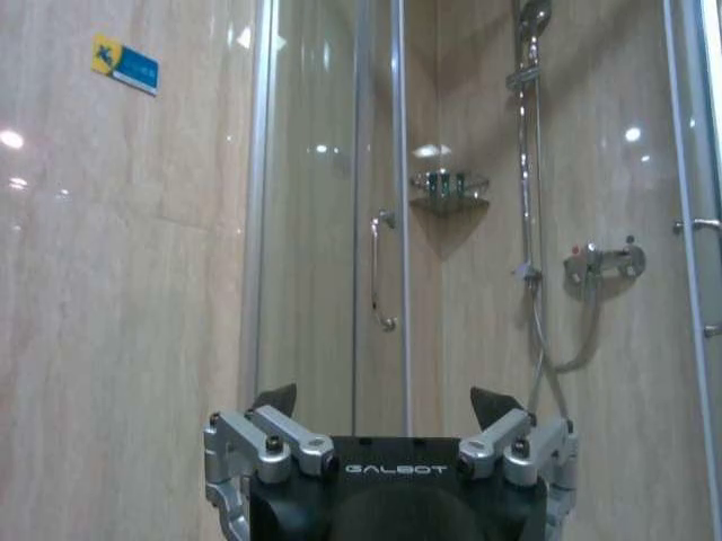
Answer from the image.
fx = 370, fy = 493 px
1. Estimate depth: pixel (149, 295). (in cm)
76.1
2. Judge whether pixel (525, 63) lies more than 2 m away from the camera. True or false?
False.
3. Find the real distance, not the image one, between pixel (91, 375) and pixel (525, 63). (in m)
1.384
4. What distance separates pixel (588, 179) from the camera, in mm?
1159
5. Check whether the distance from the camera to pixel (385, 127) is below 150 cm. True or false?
True.
